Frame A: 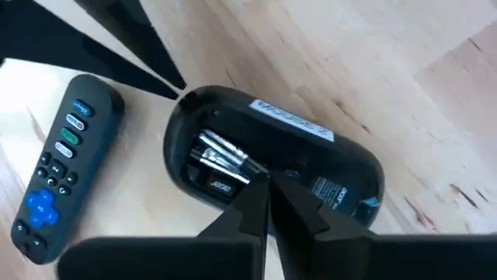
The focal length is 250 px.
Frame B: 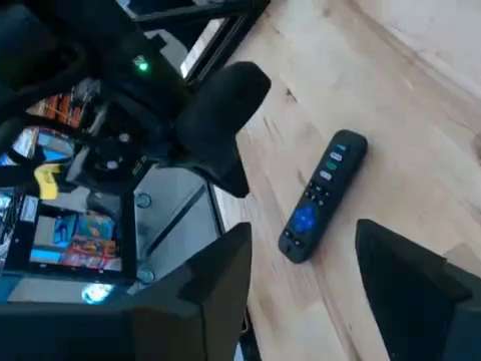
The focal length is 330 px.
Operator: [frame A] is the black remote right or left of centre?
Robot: left
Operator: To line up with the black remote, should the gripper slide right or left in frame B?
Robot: right
